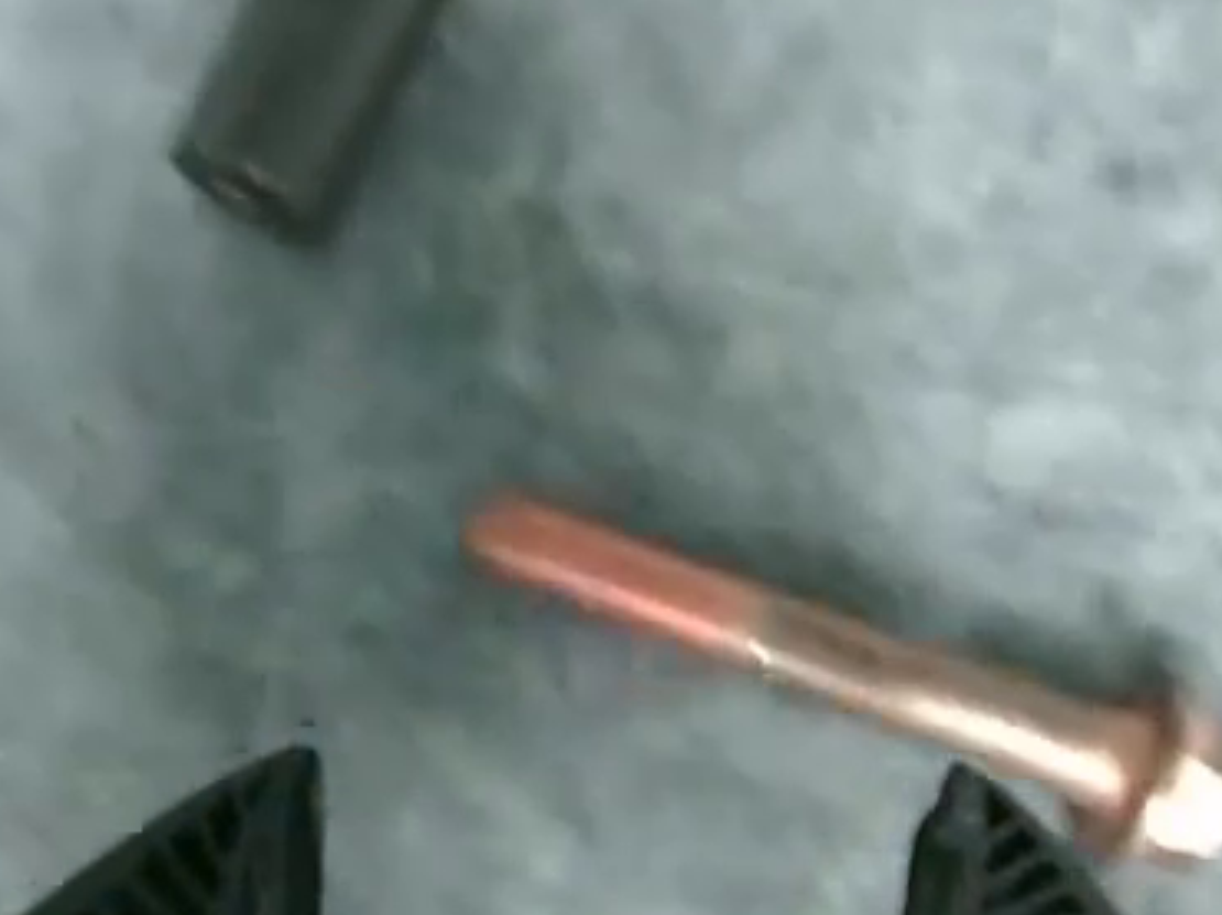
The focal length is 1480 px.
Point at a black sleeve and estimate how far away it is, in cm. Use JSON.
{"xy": [315, 37], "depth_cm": 14.6}
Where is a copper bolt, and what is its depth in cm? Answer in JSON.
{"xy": [837, 682], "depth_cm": 14.4}
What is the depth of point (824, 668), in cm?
14.4
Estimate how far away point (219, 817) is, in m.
0.117
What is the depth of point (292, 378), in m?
0.154
